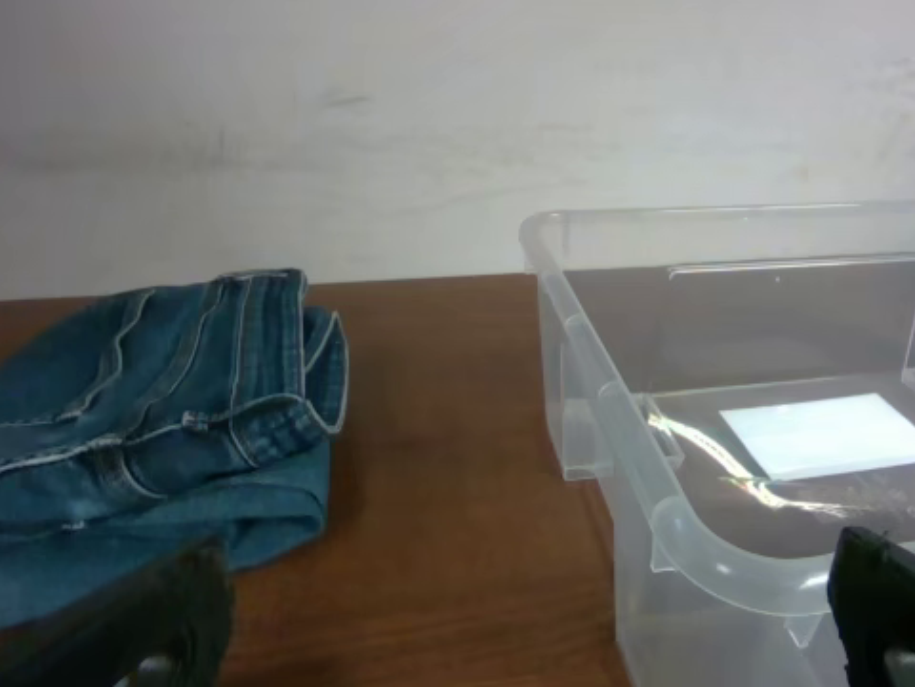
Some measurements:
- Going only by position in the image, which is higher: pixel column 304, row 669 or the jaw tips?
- the jaw tips
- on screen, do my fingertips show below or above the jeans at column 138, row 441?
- below
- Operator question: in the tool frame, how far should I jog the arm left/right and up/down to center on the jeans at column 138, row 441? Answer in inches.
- left by 7.3 in and down by 3.7 in
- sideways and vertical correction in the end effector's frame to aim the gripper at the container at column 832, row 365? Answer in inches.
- right by 8.6 in and down by 5.6 in
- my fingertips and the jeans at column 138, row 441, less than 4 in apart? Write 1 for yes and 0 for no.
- 0
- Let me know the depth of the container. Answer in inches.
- 18.0 in
